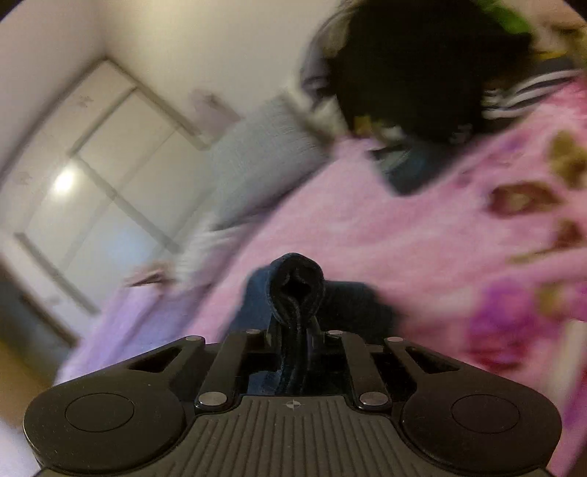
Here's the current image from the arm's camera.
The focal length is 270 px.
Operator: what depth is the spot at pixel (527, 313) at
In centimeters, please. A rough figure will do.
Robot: 12cm.
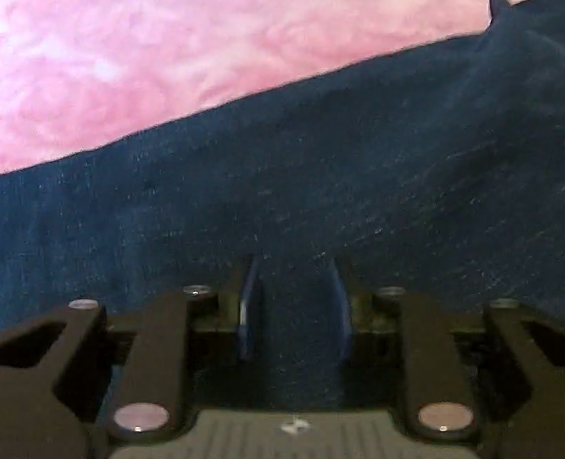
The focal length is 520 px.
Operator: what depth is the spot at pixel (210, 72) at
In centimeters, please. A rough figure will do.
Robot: 31cm.
